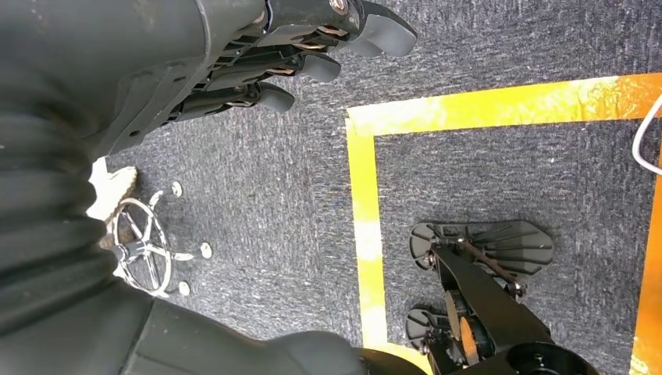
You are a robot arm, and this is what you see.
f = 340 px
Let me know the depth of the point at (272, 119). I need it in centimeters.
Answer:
Estimated at 48.8 cm.
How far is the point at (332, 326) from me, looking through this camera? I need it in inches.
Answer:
I'd estimate 19.8 in.
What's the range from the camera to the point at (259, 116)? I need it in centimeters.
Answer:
About 49.8 cm from the camera.
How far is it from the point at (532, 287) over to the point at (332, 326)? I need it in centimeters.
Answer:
I get 27.5 cm.
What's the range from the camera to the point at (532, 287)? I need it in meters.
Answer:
Somewhere near 0.366 m.
